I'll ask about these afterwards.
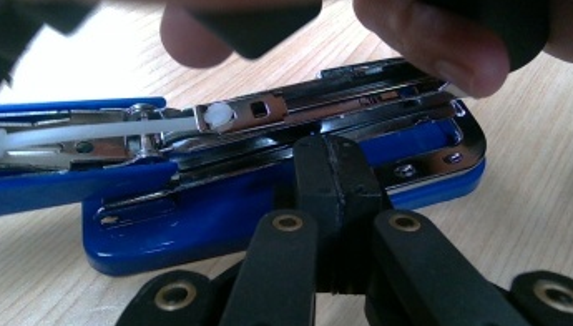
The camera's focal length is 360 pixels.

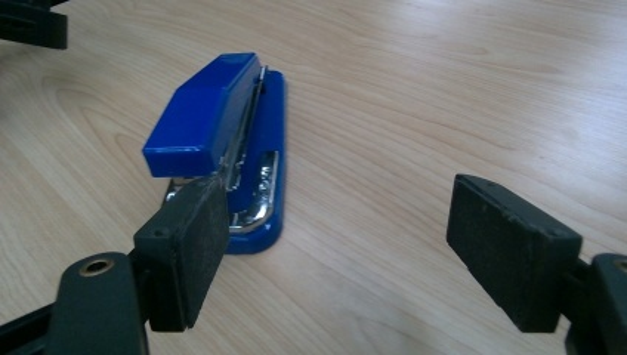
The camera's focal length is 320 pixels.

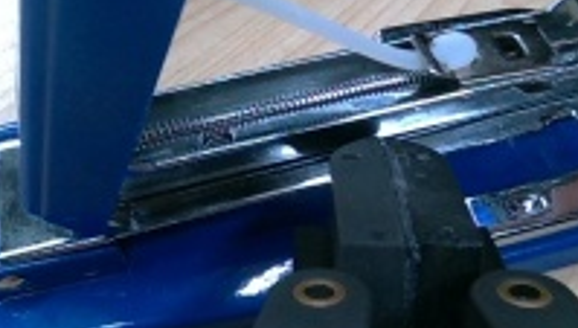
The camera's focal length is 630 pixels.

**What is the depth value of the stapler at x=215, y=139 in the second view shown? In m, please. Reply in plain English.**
The distance from the camera to the stapler at x=215, y=139 in the second view shown is 0.110 m.

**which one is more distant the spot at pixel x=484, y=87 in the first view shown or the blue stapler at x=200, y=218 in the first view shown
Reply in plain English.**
Comparing the spot at pixel x=484, y=87 in the first view shown with the blue stapler at x=200, y=218 in the first view shown, the object at greater depth is the blue stapler at x=200, y=218 in the first view shown.

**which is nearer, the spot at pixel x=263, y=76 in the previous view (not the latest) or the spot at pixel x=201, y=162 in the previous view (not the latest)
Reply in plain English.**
Comparing how far the spot at pixel x=263, y=76 in the previous view (not the latest) and the spot at pixel x=201, y=162 in the previous view (not the latest) are from the camera, the nearer is the spot at pixel x=201, y=162 in the previous view (not the latest).

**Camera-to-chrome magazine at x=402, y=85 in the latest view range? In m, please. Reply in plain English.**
The distance from the camera to the chrome magazine at x=402, y=85 in the latest view comes out to 0.106 m.

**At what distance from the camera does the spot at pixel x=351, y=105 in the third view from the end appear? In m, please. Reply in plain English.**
Looking through the camera, the spot at pixel x=351, y=105 in the third view from the end is about 0.110 m away.

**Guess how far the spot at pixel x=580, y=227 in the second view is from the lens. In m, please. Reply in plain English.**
Relative to the camera, the spot at pixel x=580, y=227 in the second view sits at a depth of 0.147 m.

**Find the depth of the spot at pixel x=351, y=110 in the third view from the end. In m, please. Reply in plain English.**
The depth of the spot at pixel x=351, y=110 in the third view from the end is 0.109 m.

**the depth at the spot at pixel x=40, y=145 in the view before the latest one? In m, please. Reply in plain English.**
The camera sees the spot at pixel x=40, y=145 in the view before the latest one at a depth of 0.208 m.

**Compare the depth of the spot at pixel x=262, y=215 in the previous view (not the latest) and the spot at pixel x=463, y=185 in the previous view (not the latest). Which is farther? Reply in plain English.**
Looking at the spot at pixel x=262, y=215 in the previous view (not the latest) and the spot at pixel x=463, y=185 in the previous view (not the latest), the one further back is the spot at pixel x=262, y=215 in the previous view (not the latest).

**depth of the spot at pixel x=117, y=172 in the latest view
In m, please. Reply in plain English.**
The spot at pixel x=117, y=172 in the latest view lies at roughly 0.090 m from the camera.

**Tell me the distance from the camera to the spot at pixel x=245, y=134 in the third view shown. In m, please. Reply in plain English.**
The distance from the camera to the spot at pixel x=245, y=134 in the third view shown is 0.103 m.

